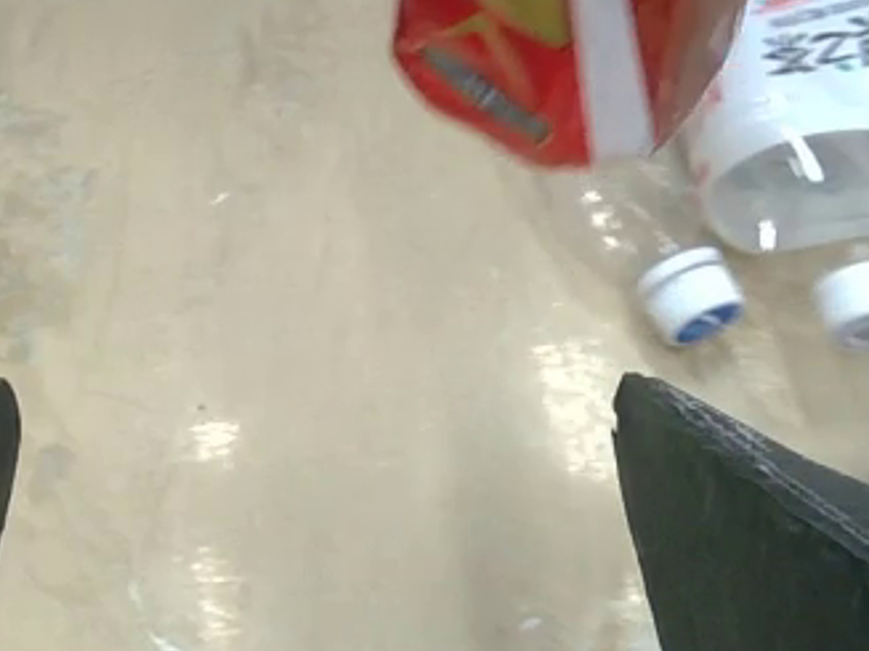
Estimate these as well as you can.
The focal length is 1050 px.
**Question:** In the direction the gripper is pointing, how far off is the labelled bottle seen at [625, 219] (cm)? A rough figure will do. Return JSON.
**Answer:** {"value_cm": 20}

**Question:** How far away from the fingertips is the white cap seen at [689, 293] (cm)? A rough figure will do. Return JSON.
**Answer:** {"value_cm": 24}

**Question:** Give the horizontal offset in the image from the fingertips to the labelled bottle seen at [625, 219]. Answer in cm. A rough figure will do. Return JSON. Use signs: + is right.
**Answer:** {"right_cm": 12}

